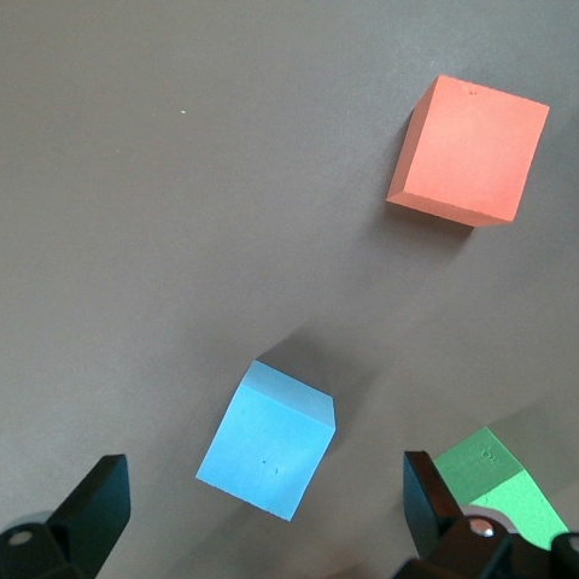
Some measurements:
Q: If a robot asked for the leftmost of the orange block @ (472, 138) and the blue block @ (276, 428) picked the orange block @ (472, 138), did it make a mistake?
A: Yes.
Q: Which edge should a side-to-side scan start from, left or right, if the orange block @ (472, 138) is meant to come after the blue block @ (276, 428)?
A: Left.
